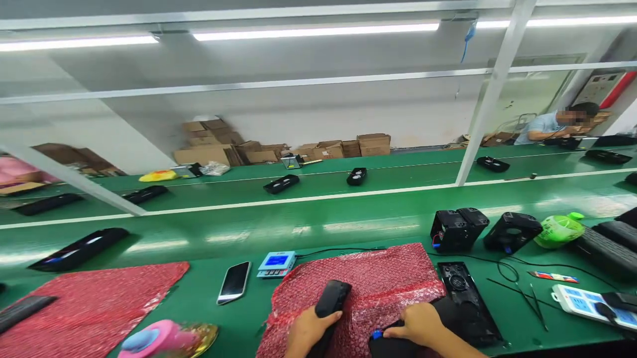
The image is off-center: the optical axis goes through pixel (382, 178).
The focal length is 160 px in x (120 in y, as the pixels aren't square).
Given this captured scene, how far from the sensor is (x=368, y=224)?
807 millimetres

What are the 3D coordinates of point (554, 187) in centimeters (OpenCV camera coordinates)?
(124.3, 8.8, 114.3)

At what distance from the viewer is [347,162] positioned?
1654 millimetres

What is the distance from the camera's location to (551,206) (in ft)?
3.325

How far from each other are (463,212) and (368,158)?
4.571 ft

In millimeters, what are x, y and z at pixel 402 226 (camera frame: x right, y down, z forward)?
(97, 312, 768)

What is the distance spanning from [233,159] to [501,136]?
635.5 cm

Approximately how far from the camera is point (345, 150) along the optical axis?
3571mm

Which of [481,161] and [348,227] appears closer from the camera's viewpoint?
[348,227]

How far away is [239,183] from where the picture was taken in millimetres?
1307

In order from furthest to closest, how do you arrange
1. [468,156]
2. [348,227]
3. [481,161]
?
[481,161]
[468,156]
[348,227]

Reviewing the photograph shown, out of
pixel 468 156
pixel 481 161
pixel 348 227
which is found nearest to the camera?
pixel 348 227

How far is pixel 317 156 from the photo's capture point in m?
3.420

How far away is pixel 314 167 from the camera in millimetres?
1587

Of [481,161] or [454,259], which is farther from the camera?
[481,161]

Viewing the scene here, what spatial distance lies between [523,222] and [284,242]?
96.3cm

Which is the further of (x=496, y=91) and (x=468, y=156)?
(x=468, y=156)

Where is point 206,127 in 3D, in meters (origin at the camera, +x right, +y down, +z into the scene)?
(-3.815, -1.484, 3.412)

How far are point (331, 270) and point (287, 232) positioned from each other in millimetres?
363

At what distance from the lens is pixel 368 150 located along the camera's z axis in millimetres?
3263

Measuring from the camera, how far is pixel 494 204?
4.119 ft

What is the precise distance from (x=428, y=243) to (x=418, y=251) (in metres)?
0.064

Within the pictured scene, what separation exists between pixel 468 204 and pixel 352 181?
36.56 inches
